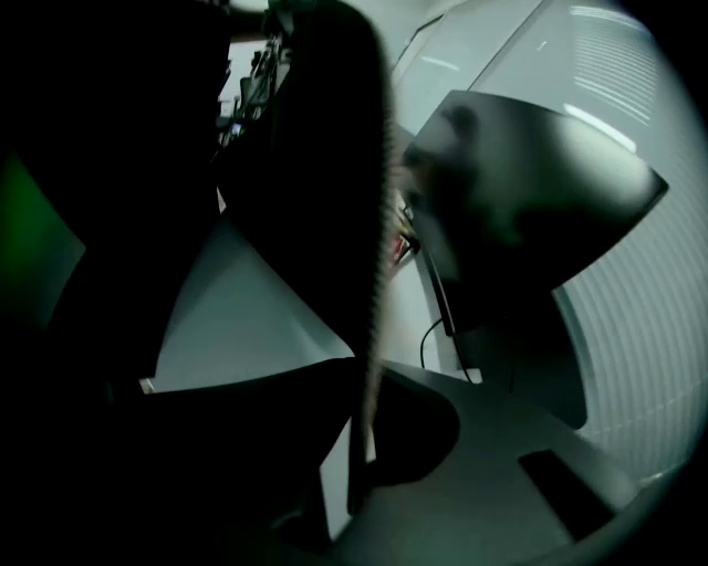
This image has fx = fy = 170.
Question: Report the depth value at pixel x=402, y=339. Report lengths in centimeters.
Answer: 33.6cm

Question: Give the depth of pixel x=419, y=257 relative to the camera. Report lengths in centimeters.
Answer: 52.0cm

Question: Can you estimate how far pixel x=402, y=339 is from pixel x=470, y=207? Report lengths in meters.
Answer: 0.291m

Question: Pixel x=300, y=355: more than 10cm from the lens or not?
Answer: yep

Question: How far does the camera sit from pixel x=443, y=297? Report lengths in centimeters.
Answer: 27.2cm

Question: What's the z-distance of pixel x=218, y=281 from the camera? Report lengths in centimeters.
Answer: 25.9cm

